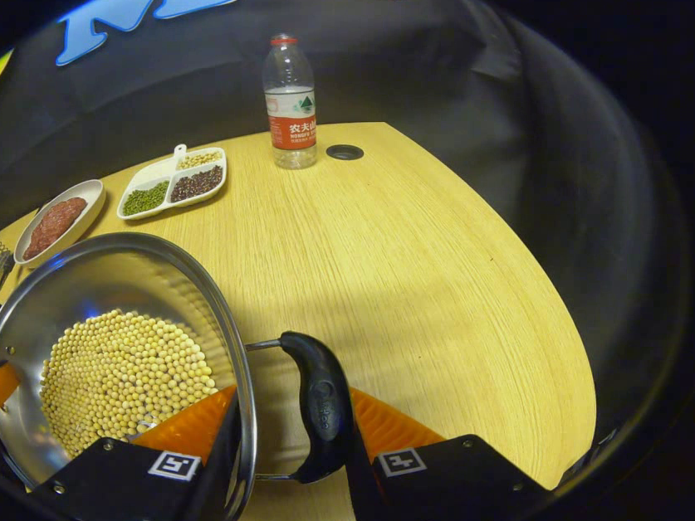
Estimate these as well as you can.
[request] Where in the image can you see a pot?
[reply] [107, 282]
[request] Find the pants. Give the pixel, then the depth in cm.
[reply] not in frame
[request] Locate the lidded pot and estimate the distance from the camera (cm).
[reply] not in view
